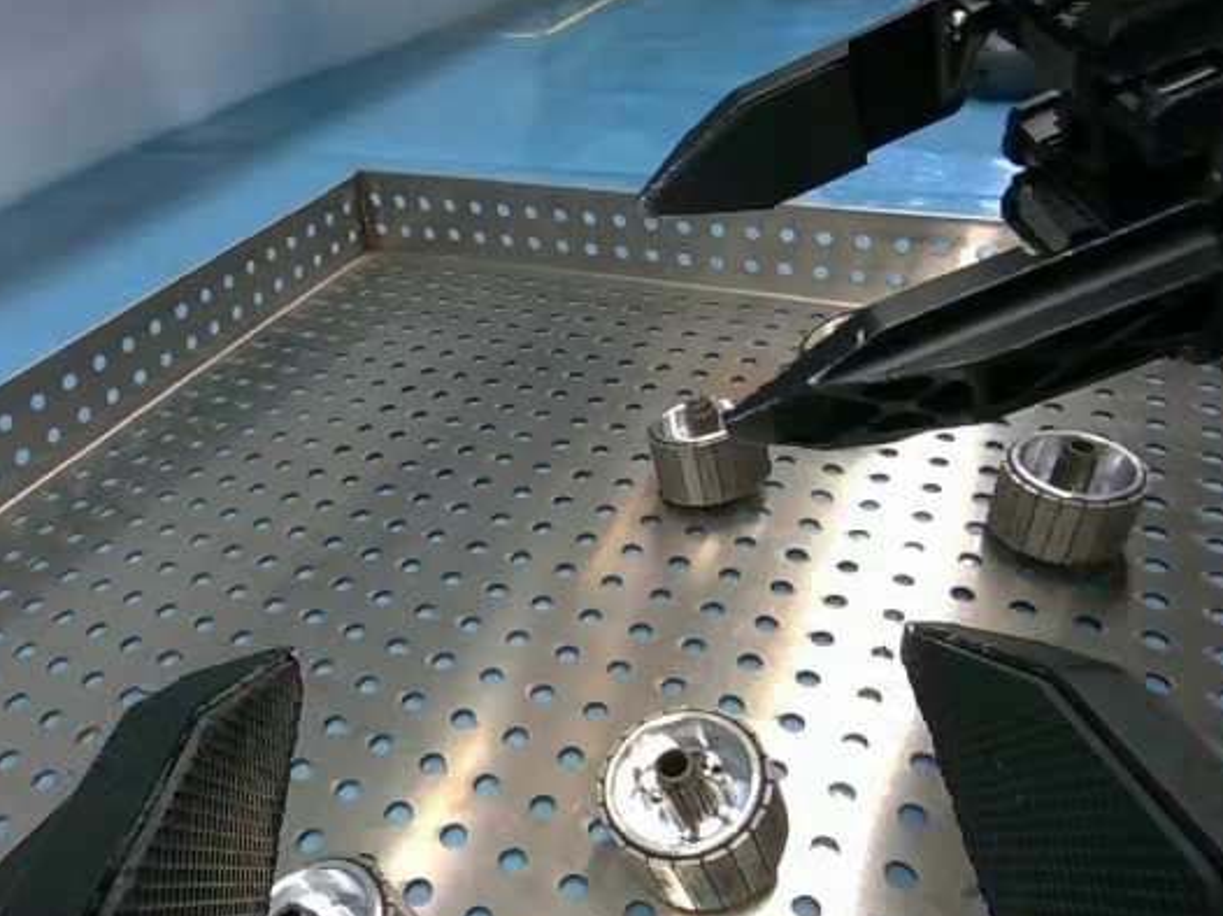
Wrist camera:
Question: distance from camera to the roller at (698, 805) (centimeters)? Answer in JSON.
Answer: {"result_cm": 17.7}

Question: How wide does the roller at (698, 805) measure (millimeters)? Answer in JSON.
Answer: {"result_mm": 33}

